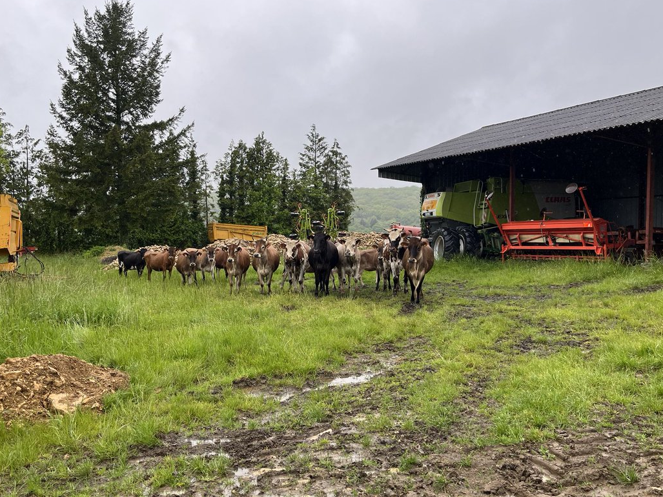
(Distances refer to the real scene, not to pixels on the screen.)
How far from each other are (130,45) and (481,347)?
2680 cm

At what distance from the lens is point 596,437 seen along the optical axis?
3.80 metres

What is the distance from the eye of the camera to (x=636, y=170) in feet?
56.4

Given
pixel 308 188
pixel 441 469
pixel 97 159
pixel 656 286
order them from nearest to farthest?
1. pixel 441 469
2. pixel 656 286
3. pixel 97 159
4. pixel 308 188

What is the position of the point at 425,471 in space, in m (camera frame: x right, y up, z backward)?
(0.69, -1.64, -3.47)

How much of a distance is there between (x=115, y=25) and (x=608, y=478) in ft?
98.6

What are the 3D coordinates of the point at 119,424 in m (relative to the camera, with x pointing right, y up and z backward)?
(-2.00, -1.66, -4.43)

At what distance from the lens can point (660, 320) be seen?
7134 mm

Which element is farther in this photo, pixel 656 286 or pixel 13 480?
pixel 656 286

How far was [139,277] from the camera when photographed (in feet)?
52.3

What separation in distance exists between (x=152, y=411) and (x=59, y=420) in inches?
31.8

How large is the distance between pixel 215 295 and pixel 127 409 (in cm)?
696

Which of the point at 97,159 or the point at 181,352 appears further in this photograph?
the point at 97,159

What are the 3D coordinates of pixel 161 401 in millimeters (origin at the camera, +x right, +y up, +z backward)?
(-1807, -1625, -4992)

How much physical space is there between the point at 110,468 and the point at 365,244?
16.3 meters

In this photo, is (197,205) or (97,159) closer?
(97,159)

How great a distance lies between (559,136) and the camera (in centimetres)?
1406

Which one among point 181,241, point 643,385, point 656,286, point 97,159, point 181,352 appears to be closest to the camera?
point 643,385

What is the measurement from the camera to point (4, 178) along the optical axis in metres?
31.8

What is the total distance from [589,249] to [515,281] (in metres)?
2.61

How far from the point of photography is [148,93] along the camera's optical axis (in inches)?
1042

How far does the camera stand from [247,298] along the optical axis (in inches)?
445

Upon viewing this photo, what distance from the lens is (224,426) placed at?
447cm
